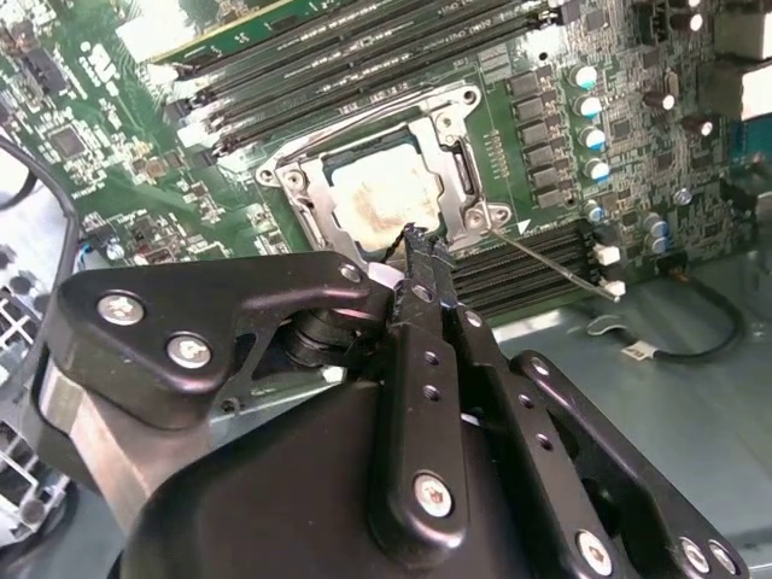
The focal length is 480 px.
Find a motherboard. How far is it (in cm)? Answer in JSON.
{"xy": [210, 129], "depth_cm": 19.2}
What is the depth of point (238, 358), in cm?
9.3
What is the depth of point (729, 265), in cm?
23.0
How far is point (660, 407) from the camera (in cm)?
19.0
